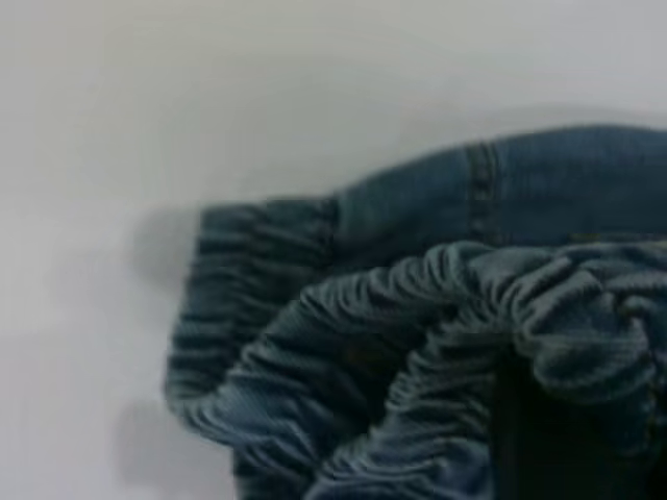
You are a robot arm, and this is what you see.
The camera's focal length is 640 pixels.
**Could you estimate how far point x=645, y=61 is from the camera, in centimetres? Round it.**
26 centimetres

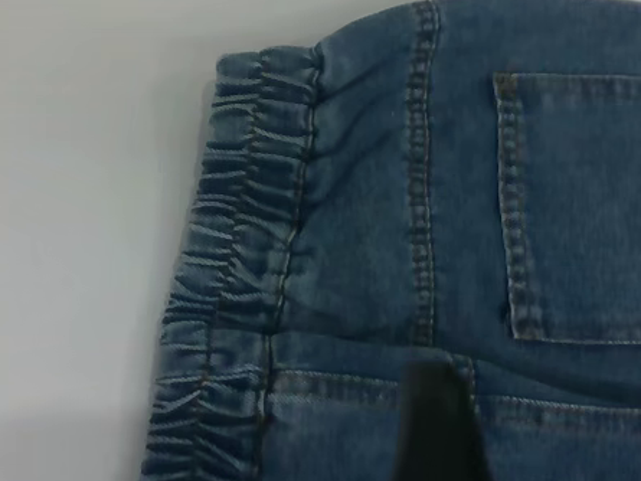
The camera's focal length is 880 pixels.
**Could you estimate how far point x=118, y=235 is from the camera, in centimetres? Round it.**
35 centimetres

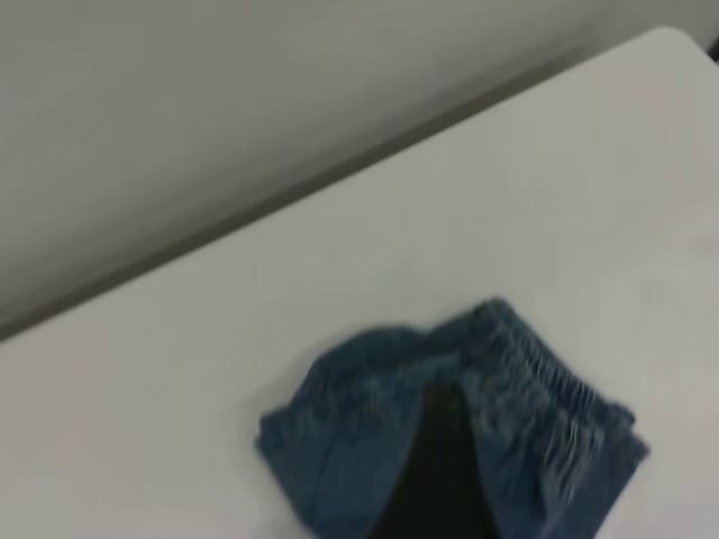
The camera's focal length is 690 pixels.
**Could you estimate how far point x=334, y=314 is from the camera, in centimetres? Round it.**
64 centimetres

